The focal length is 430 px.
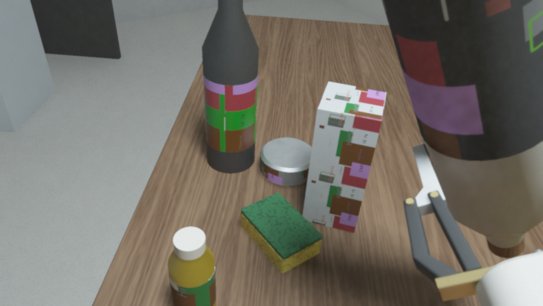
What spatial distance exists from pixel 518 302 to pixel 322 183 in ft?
1.153

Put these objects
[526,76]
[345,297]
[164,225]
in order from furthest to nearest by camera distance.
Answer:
[164,225] > [345,297] > [526,76]

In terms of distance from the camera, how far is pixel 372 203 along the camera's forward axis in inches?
24.21

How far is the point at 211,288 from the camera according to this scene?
16.94 inches

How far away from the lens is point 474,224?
1.051 ft

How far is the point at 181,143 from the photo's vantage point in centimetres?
70.5

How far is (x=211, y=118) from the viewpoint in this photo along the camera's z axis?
0.601m

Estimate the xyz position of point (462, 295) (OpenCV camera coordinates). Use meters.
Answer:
(0.099, 0.074, 0.221)

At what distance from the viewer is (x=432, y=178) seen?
0.272 meters

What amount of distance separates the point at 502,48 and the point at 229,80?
0.381m

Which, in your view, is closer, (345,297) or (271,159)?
(345,297)

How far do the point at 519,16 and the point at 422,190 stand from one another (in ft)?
0.366

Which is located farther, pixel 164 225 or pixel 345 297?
pixel 164 225

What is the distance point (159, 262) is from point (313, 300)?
0.187m

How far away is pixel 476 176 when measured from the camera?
28.2 cm

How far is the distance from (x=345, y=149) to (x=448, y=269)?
27.9 centimetres

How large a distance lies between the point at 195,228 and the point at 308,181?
176mm

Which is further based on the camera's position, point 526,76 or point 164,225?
point 164,225

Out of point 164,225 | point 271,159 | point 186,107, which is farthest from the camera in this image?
point 186,107

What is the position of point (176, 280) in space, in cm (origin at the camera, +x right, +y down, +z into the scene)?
(-9.1, 12.2, 40.9)

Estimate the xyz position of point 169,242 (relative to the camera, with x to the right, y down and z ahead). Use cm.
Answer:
(-12.8, 11.2, 53.6)

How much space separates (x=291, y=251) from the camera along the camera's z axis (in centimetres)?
49.3

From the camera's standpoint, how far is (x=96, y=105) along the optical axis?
7.795 ft
